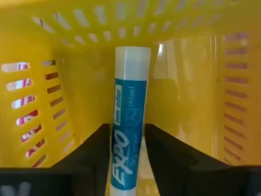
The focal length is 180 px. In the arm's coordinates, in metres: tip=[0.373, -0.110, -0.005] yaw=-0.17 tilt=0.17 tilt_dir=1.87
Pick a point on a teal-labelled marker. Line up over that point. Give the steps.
Teal-labelled marker: pixel (127, 130)
Where the gripper would land: (127, 129)
Gap right in the picture: about 0.000 m
Gap up in the picture: about 0.008 m
Picture right, in the arm's axes = (cos(yaw), sin(yaw)) = (cos(-0.17), sin(-0.17)) = (0.986, -0.169)
Picture up, in the arm's axes = (-sin(yaw), cos(yaw)) = (0.169, 0.986)
Move = gap right * picture right + gap up * picture up = 0.000 * (0.986, -0.169) + 0.008 * (0.169, 0.986) = (0.001, 0.008) m
Target = tip + move = (0.373, -0.110) + (0.001, 0.008) = (0.374, -0.102) m
Distance to move = sqrt(0.001^2 + 0.008^2) = 0.008 m
Lined up before moving (within 0.02 m)? 0.008 < 0.02, so yes
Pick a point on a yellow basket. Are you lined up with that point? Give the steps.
Yellow basket: pixel (72, 60)
Where the gripper would land: (127, 129)
Gap right in the picture: about -0.032 m
Gap up in the picture: about 0.041 m
Picture right, in the arm's axes = (cos(yaw), sin(yaw)) = (cos(-0.17), sin(-0.17)) = (0.986, -0.169)
Picture up, in the arm's axes = (-sin(yaw), cos(yaw)) = (0.169, 0.986)
Move = gap right * picture right + gap up * picture up = -0.032 * (0.986, -0.169) + 0.041 * (0.169, 0.986) = (-0.025, 0.046) m
Target = tip + move = (0.373, -0.110) + (-0.025, 0.046) = (0.348, -0.064) m
Distance to move = sqrt((-0.025)^2 + 0.046^2) = 0.052 m
Lined up (within 0.02 m)? 0.052 >= 0.02, so no
